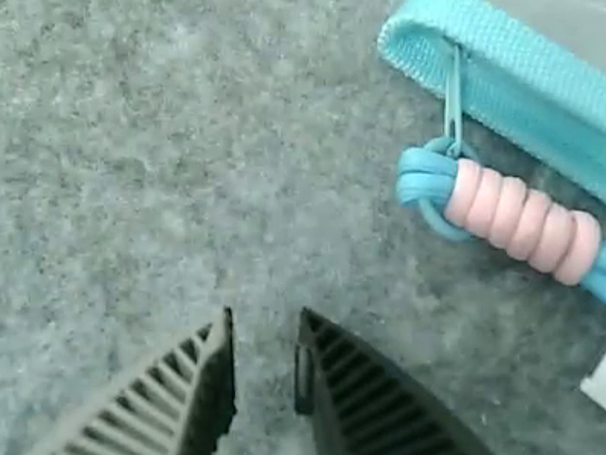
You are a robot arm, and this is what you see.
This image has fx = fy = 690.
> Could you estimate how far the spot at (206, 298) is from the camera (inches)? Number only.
6.1
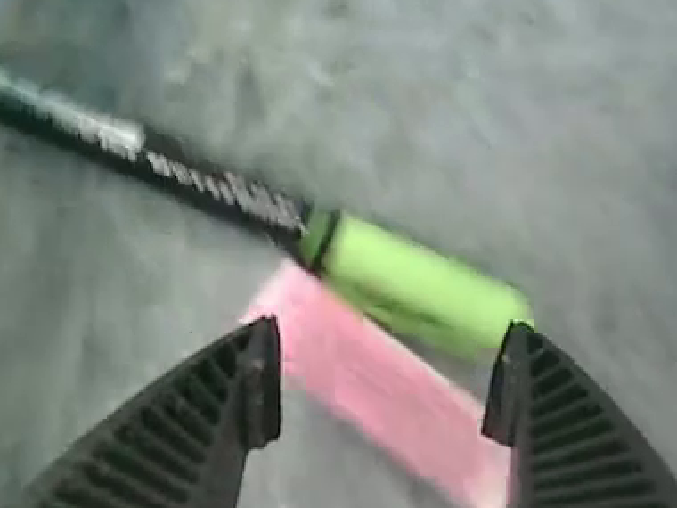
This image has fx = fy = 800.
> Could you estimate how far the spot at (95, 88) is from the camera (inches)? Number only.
6.3
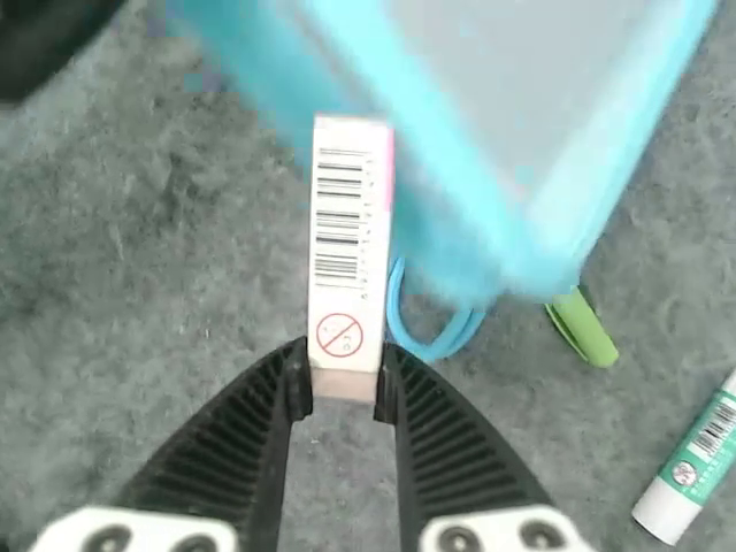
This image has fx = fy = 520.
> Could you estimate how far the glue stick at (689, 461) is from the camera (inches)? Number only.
8.9
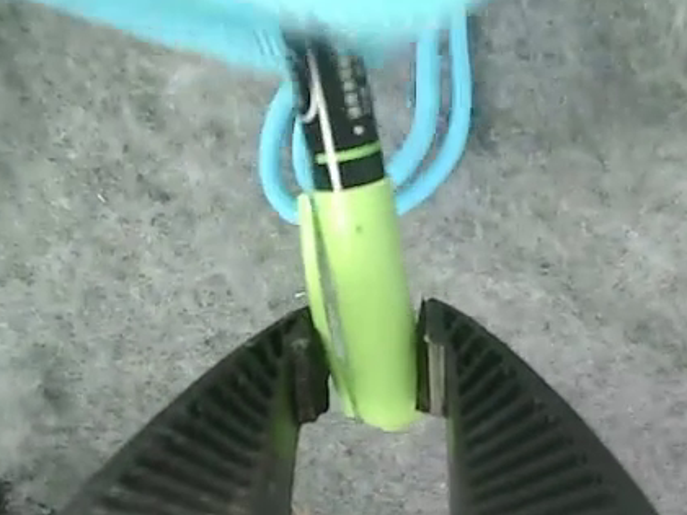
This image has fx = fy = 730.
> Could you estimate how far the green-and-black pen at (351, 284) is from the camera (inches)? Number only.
4.6
